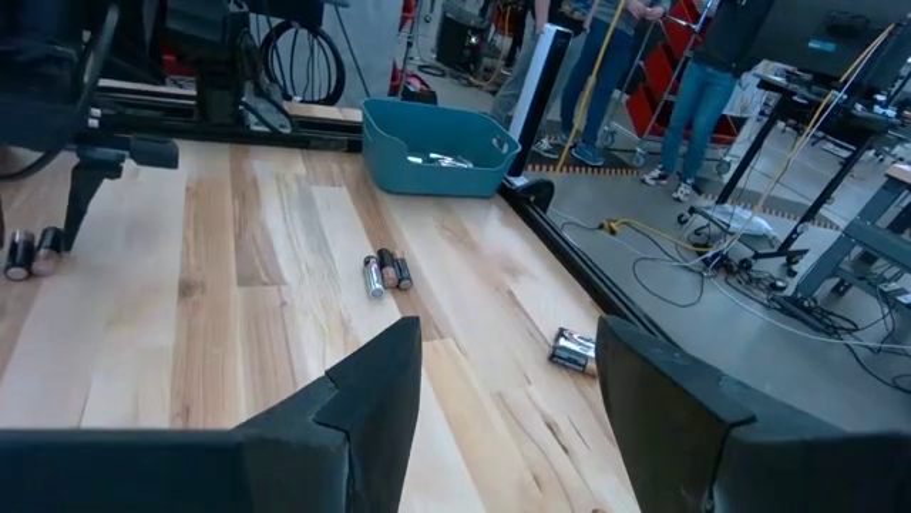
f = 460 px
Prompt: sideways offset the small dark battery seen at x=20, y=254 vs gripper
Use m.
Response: Roughly 0.341m left for the small dark battery seen at x=20, y=254.

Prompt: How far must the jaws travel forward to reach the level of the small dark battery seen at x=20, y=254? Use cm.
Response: I'd say 22.2cm.

